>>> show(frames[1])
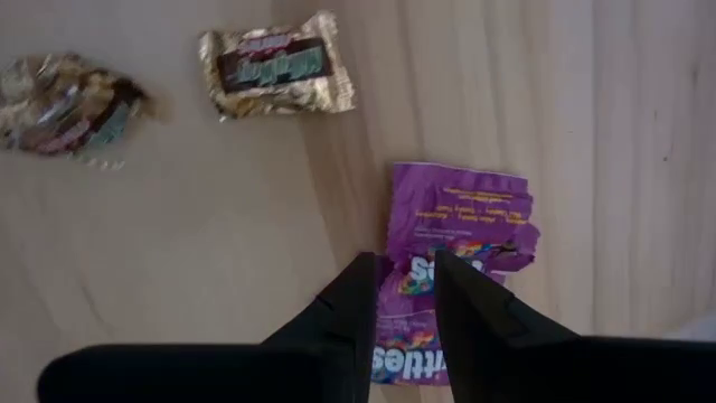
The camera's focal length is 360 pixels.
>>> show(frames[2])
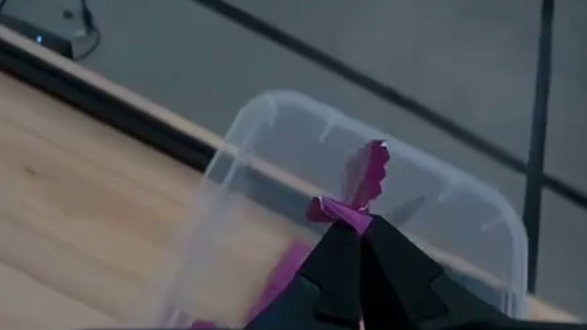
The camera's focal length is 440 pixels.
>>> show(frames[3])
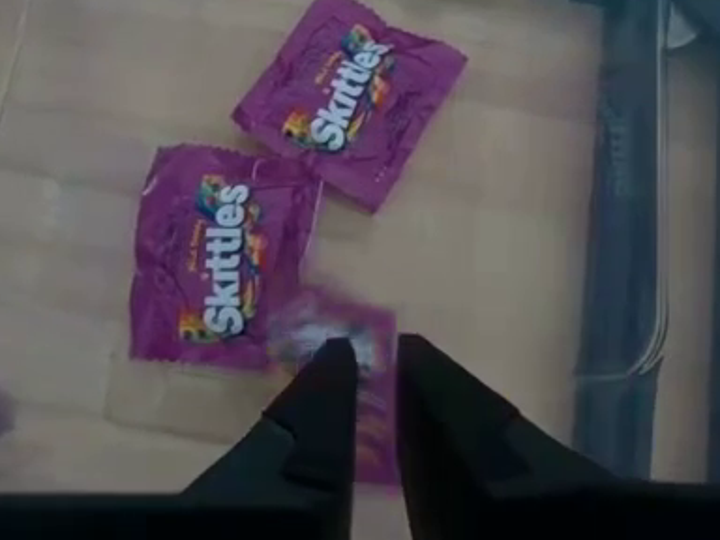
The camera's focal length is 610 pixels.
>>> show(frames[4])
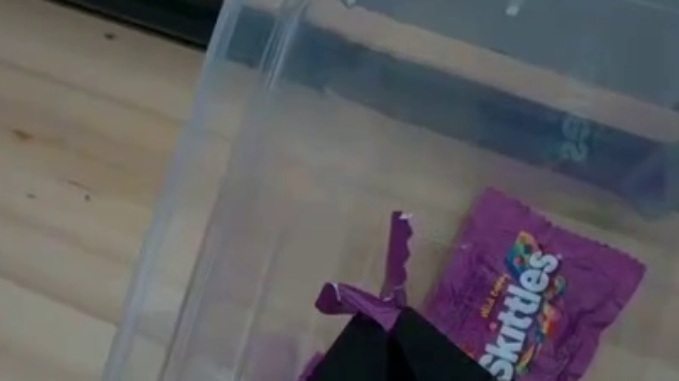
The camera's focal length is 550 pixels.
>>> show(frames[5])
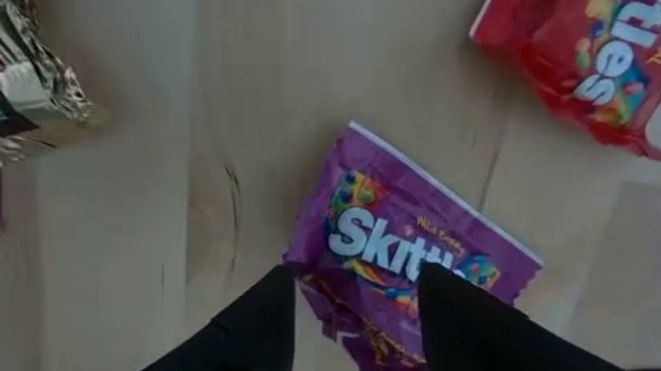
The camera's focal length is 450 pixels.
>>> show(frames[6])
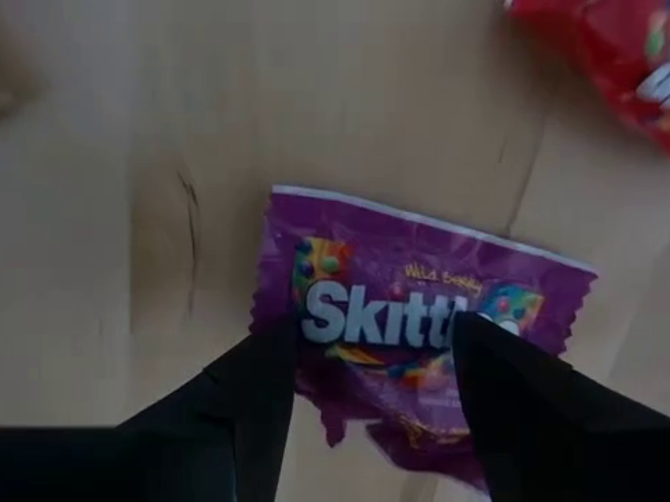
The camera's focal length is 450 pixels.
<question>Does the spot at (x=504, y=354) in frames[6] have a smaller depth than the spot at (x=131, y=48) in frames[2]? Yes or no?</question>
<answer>Yes.</answer>
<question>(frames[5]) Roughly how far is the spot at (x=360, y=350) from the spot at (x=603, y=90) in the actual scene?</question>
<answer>9.9cm.</answer>
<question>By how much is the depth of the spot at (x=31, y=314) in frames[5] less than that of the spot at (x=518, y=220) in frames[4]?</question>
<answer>10.2cm.</answer>
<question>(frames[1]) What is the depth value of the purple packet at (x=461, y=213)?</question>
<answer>16.5cm.</answer>
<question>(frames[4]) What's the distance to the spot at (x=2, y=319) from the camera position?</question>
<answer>24.5cm.</answer>
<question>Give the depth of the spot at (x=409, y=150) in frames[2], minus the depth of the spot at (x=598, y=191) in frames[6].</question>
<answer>15.8cm.</answer>
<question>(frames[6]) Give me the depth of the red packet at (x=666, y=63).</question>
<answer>9.2cm.</answer>
